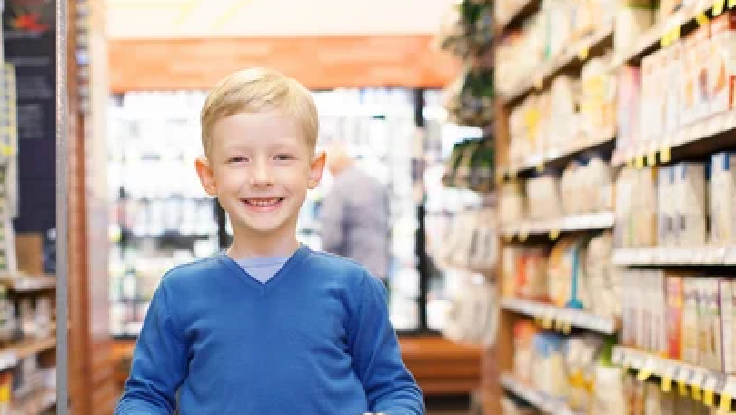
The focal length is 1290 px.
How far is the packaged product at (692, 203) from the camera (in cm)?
393.0
